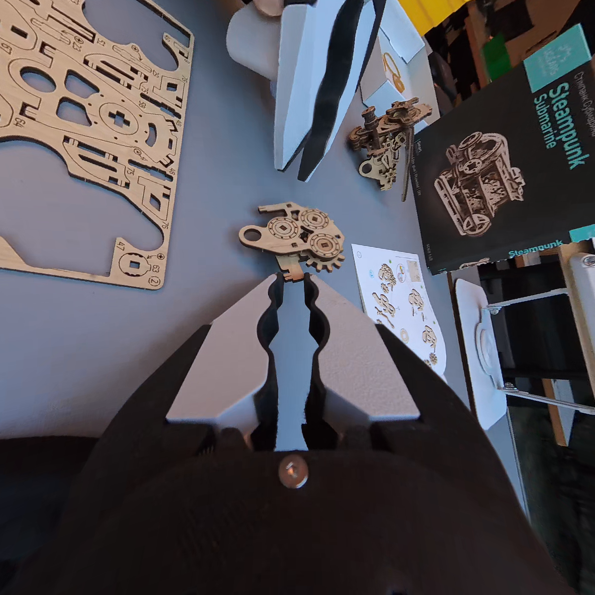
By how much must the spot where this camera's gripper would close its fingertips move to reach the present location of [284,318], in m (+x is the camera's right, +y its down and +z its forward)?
(-0.007, 0.027, 0.013)

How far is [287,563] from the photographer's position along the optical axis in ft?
0.129

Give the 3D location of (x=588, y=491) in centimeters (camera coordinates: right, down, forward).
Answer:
(402.6, 269.5, 345.9)

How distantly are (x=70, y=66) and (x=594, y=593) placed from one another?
6268mm

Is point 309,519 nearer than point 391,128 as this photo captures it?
Yes

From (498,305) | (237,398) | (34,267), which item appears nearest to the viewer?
(237,398)

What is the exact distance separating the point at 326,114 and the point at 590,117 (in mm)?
258

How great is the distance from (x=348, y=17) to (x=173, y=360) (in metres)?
0.197

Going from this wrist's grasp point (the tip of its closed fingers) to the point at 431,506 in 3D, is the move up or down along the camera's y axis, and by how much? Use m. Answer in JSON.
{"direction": "down", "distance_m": 0.051}

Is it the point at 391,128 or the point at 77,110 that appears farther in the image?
the point at 391,128

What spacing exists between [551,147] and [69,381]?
0.407 metres

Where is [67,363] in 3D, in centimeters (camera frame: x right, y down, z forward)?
(-8.7, 2.5, 9.5)

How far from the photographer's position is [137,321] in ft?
0.367

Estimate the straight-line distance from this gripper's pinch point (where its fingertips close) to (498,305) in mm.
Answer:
435

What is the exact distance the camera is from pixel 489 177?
0.925 feet

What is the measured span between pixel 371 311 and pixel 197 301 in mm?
155

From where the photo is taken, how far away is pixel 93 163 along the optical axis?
10.9 centimetres

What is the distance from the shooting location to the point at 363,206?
255 millimetres

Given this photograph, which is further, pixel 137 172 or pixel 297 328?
pixel 297 328

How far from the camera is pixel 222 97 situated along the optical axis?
0.164m

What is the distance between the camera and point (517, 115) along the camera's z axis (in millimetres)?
264

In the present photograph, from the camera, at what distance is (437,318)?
327 millimetres

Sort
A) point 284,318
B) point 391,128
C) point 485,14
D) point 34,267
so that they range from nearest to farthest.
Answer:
1. point 34,267
2. point 284,318
3. point 391,128
4. point 485,14

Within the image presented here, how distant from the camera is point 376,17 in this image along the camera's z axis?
6.09 inches

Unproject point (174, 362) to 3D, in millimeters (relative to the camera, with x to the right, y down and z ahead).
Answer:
(-39, 21, 79)

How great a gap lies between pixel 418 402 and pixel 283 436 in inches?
4.20

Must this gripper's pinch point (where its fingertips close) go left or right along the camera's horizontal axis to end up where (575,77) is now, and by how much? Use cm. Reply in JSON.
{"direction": "right", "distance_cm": 26.0}
